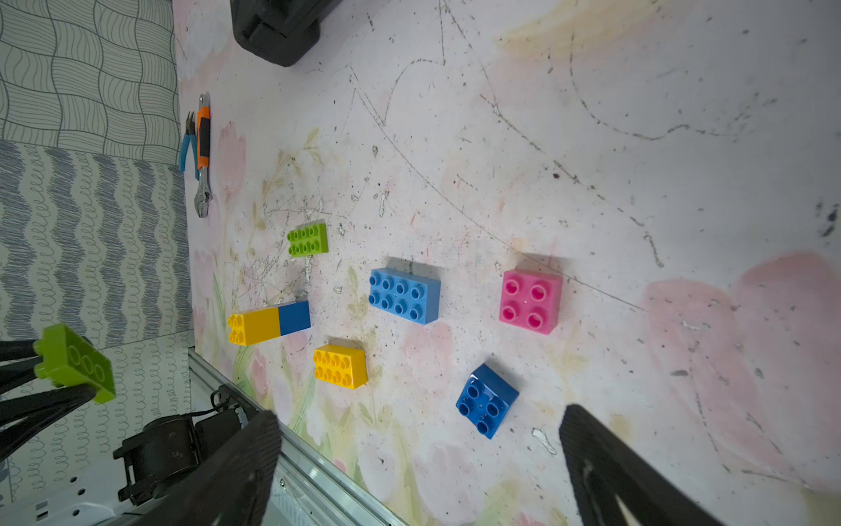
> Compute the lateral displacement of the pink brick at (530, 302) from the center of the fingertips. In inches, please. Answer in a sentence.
Seen from the wrist camera, the pink brick at (530, 302) is offset from the fingertips by 2.7 in to the right.
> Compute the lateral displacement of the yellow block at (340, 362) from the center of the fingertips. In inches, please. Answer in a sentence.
Seen from the wrist camera, the yellow block at (340, 362) is offset from the fingertips by 3.2 in to the left.
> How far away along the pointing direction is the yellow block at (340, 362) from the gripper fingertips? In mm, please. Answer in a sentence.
The forward offset of the yellow block at (340, 362) from the gripper's fingertips along the approach axis is 166 mm.
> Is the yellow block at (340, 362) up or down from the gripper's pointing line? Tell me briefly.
The gripper should go down.
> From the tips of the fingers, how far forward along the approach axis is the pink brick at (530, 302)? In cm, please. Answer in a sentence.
Measured along the approach axis, the fingertips are short of the pink brick at (530, 302) by 9.0 cm.
